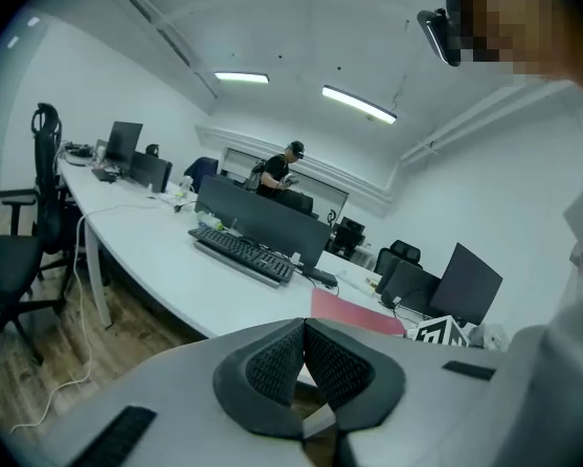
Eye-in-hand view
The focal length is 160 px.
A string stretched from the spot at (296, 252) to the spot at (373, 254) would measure 2.98 metres.
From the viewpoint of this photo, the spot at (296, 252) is 0.81 metres away.
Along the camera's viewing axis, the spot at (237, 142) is 3.69 metres out.
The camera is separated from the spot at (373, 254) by 3.18 metres.
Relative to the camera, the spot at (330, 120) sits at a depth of 3.07 metres.
